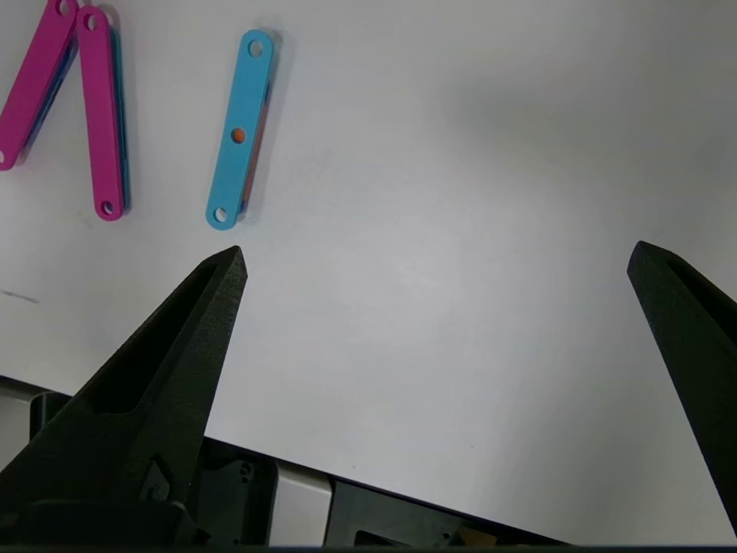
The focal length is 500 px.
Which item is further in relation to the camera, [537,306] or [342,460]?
[342,460]

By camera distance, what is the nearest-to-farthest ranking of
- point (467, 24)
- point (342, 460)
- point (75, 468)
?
point (75, 468) < point (467, 24) < point (342, 460)

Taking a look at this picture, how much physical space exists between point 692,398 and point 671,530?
11.12 inches

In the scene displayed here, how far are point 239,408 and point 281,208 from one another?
0.153 m

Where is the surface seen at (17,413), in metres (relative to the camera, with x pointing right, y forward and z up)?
(-0.344, 0.507, -0.135)

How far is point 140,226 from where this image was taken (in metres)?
0.354

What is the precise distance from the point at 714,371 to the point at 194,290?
0.349ft

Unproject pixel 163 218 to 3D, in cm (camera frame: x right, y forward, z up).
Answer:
(-13.9, 34.8, 3.9)

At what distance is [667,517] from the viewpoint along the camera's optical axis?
1.006ft

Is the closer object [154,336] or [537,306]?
[154,336]

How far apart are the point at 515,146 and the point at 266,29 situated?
16.1 centimetres

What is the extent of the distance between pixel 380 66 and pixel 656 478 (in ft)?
1.000

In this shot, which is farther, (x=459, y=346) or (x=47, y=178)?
(x=47, y=178)

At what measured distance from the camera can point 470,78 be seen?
0.277m

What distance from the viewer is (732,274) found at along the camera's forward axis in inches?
10.45

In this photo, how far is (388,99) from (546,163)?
3.86 inches

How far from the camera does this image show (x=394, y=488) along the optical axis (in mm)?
354

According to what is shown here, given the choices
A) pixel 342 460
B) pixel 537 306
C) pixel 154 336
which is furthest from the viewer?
pixel 342 460

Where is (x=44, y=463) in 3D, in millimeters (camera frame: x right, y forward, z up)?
(-45, 72, -26)

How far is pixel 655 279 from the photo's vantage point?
0.113 m

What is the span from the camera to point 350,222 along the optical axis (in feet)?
1.031

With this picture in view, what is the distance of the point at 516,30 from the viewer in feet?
0.872

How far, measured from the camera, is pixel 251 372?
0.360m
